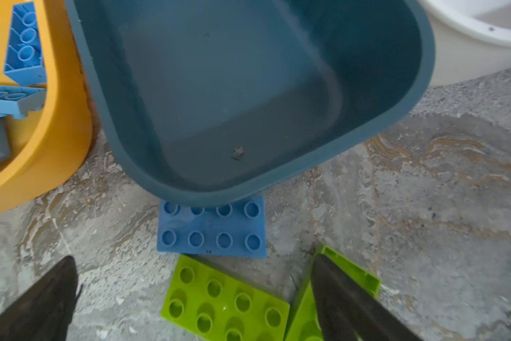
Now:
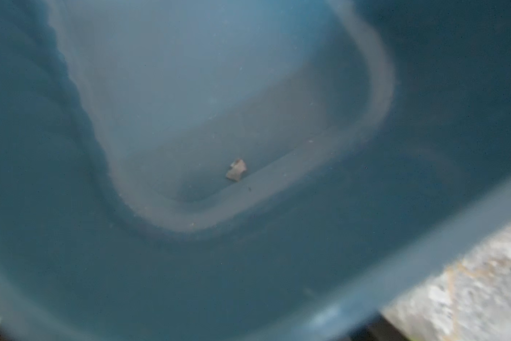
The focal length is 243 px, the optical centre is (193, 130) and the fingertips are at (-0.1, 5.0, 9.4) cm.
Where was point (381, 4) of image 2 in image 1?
[334, 53]
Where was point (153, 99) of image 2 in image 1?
[187, 108]
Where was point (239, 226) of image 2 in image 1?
[237, 183]
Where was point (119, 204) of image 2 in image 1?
[167, 168]
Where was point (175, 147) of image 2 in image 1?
[200, 138]
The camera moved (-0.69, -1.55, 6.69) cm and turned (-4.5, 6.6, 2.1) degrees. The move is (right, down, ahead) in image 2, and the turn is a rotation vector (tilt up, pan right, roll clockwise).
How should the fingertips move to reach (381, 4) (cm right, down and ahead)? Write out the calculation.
In image 1: (334, 53)
Lens distortion: small
Without the rotation = (334, 53) rotated by (4.5, -6.6, -2.1) degrees = (299, 32)
Shift in x = 299 - 381 = -82 px
Pixels from centre = 299 - 193 = 106 px
Depth = (focal length * move right - pixels from centre * move ahead) / shift = (243 * (-0.69) - 106 * 6.69) / (-82) = (-167.67 - 709.14) / (-82) = -876.81 / (-82) = 10.7 cm
Right of the camera ≈ 8.4 cm
Down from the camera ≈ -5.2 cm
Offset = (right, down, depth) - fingertips = (8.4, -5.2, 10.7) - (-0.1, 5.0, 9.4) = (8.5, -10.2, 1.3) cm
Is that point where the fingertips would close? no
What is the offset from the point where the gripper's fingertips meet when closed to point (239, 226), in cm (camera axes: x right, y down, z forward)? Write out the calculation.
In image 1: (237, 183)
Lens distortion: small
Without the rotation = (237, 183) rotated by (4.5, -6.6, -2.1) degrees = (210, 162)
Shift in y = 162 - 226 = -64 px
Pixels from centre = 162 - 130 = 32 px
Depth = (focal length * move down - pixels from centre * move ahead) / shift = (243 * (-1.55) - 32 * 6.69) / (-64) = (-376.65 - 214.08) / (-64) = -590.73 / (-64) = 9.2 cm
Right of the camera ≈ 1.8 cm
Down from the camera ≈ 3.4 cm
Offset = (right, down, depth) - fingertips = (1.8, 3.4, 9.2) - (-0.1, 5.0, 9.4) = (1.9, -1.6, -0.2) cm
Is that point where the fingertips would close? maybe
